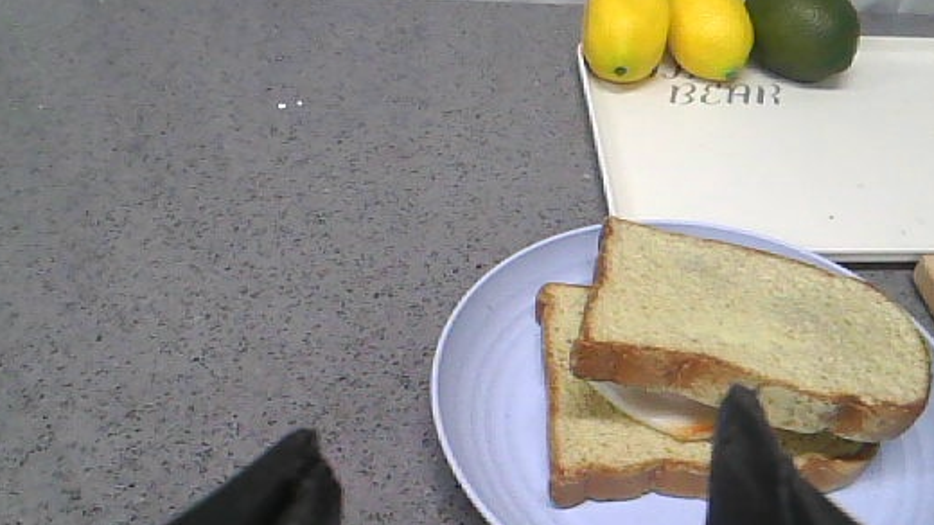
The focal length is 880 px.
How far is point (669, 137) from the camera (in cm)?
57.5
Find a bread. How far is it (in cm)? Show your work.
Location: (690, 313)
Edge pixels: (592, 293), (929, 379)
Apparent size = sqrt((929 - 592)^2 + (379 - 293)^2) = 348 px
Physical size: about 13.8 cm
Depth = focal length * physical size / apparent size = 880 * 13.8 / 348 = 34.9 cm
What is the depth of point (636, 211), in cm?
51.1
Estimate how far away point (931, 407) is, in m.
0.38
